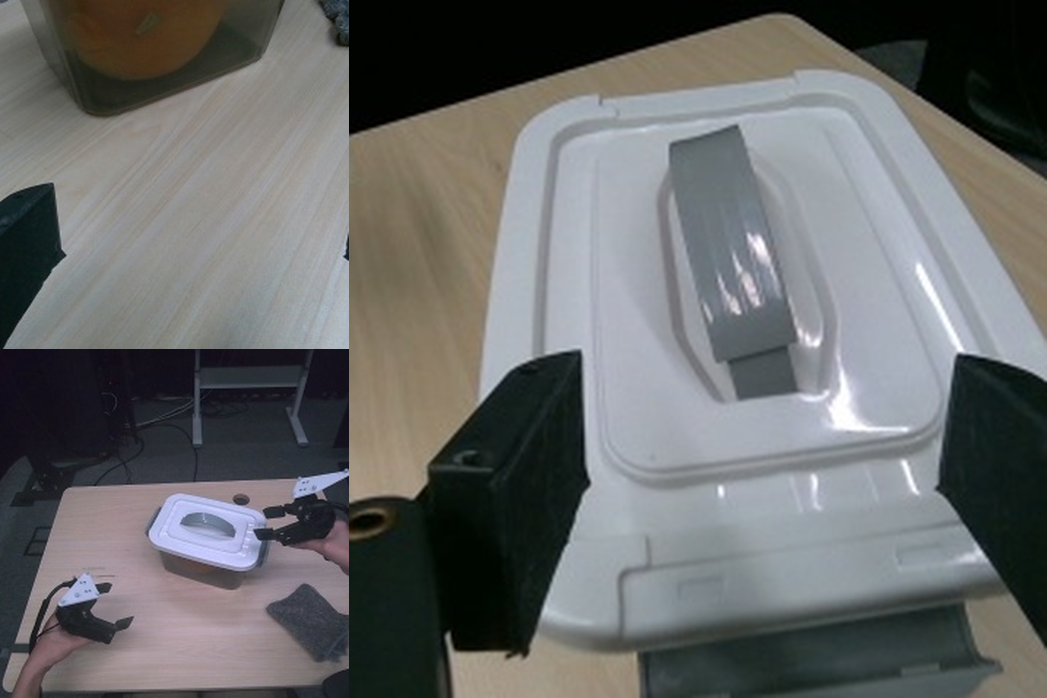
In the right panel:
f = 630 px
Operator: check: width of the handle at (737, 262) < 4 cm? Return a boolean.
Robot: true
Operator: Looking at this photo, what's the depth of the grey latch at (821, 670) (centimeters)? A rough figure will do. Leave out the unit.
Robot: 16
